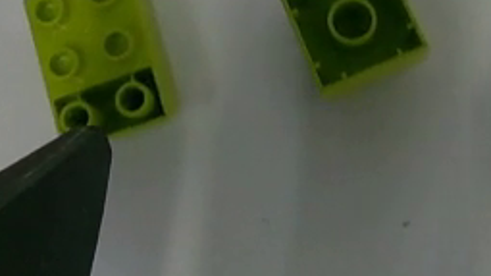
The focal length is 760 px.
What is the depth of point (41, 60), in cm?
21.1
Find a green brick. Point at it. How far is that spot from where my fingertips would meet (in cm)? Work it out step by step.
Where the fingertips would meet: at (315, 152), depth ≈ 14.9 cm
Green brick: at (351, 18), depth ≈ 20.9 cm
Ahead = object depth - fingertip depth = 20.9 - 14.9 = 6.0 cm
Right of the fingertips ≈ 0.9 cm
Down from the fingertips ≈ -2.8 cm
Distance = √(ahead² + right² + down²) = √(6.0² + 0.9² + (-2.8)²) = 6.7 cm
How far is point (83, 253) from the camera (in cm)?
13.5
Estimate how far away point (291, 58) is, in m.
0.23
